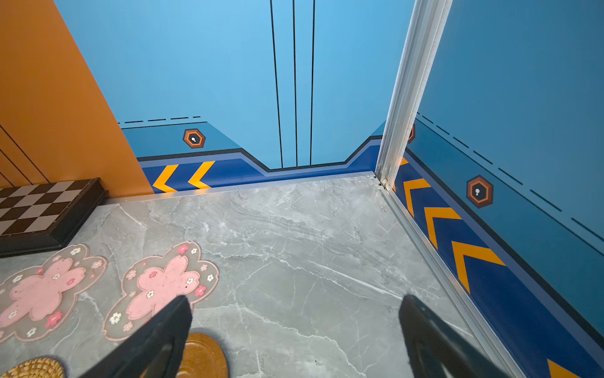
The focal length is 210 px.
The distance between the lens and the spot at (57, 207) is 0.402 m.
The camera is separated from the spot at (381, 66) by 0.434 m.
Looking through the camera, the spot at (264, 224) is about 0.425 m away.
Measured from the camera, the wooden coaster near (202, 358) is 0.259 m away.
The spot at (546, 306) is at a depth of 0.270 m.
